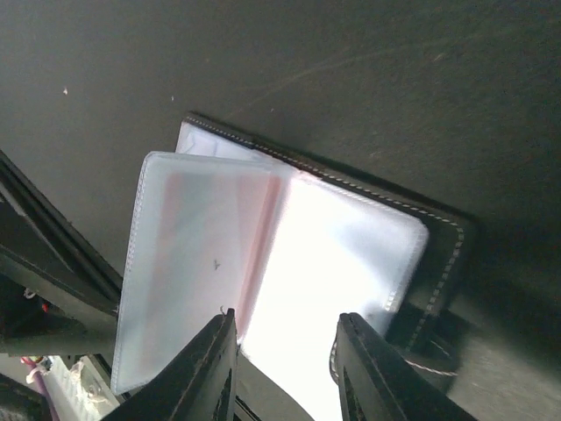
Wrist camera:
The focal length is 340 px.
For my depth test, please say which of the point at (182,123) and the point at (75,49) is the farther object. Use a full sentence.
Of the point at (182,123) and the point at (75,49), the more distant from the viewpoint is the point at (75,49).
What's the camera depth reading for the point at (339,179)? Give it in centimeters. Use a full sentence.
From the viewpoint of this photo, the point at (339,179) is 13.5 cm away.
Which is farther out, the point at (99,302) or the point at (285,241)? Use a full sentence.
Of the two, the point at (99,302) and the point at (285,241), the farther is the point at (285,241).
